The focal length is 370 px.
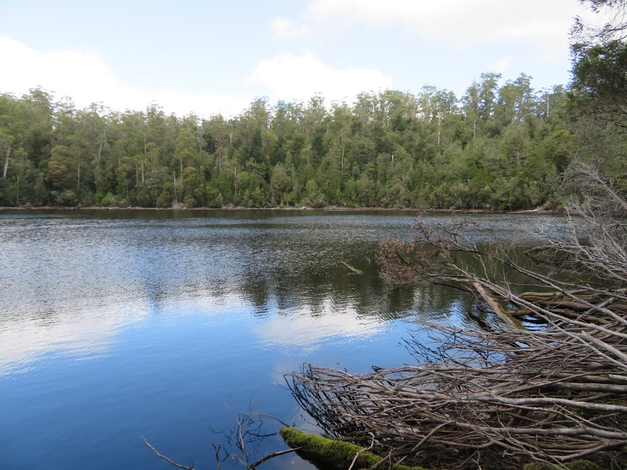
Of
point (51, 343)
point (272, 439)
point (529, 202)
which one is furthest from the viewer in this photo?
point (529, 202)

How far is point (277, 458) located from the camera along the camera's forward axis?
6.26 meters

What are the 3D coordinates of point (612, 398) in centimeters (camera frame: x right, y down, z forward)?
(399, 218, 499)

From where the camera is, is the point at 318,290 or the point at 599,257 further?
the point at 318,290

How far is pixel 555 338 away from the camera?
23.5ft

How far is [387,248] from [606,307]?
8.35 metres

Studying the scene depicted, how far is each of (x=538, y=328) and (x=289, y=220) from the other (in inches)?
1830

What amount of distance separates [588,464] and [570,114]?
14978 mm

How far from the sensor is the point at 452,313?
14023 mm

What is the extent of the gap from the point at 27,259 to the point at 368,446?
27.8m

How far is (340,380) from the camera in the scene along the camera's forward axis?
6.61 m

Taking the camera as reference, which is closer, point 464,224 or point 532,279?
point 464,224

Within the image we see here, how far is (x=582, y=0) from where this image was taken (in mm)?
12656

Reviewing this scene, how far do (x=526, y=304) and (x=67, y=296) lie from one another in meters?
17.8

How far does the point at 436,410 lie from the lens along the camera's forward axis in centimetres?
546

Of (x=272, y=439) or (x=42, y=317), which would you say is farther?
(x=42, y=317)

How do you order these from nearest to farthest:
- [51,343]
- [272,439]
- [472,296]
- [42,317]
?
[272,439]
[51,343]
[42,317]
[472,296]

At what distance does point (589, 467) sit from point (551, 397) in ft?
2.93

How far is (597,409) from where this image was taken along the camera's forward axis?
13.7 ft

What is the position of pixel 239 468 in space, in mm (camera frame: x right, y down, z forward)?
(-1232, 3869, 6188)

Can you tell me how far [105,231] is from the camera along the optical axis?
4134 cm

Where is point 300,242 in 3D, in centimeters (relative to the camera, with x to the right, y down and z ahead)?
(-111, 67, 3291)

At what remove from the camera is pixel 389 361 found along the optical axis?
9.95 meters
